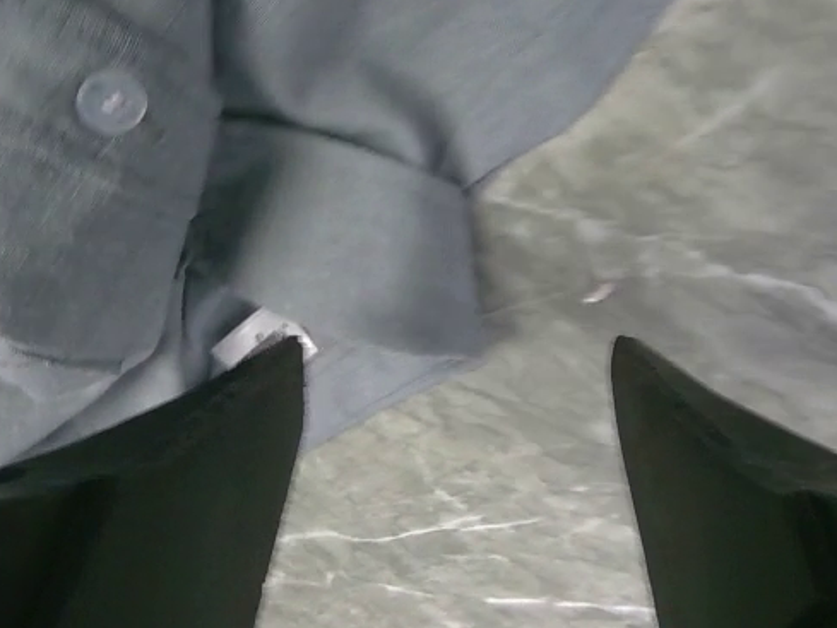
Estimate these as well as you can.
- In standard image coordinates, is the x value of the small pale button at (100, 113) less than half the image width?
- yes
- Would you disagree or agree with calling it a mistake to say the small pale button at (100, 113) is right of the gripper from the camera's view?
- agree
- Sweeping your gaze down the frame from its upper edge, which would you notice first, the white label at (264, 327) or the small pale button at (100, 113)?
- the small pale button
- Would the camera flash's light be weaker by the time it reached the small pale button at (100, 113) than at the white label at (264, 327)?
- no
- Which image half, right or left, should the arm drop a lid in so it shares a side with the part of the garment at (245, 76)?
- left
